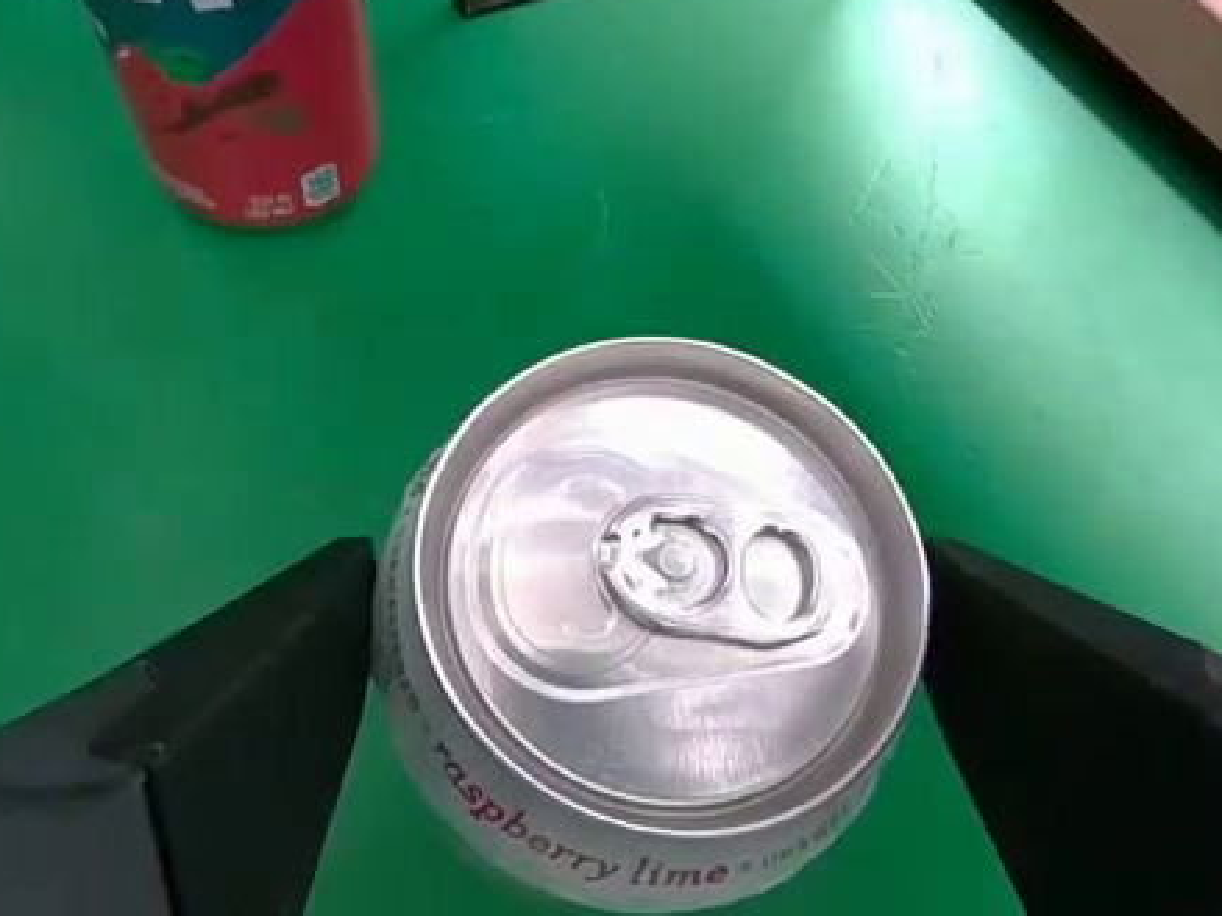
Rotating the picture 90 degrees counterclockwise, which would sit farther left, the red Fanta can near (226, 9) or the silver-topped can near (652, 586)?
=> The red Fanta can.
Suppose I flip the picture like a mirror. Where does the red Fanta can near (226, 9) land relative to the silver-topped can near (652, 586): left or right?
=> Right.
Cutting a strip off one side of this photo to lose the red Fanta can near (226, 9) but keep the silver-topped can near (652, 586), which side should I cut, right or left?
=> Left.
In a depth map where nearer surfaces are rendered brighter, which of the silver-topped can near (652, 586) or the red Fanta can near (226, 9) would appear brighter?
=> The silver-topped can.
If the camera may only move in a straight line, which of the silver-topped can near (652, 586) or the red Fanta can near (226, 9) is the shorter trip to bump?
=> The silver-topped can.
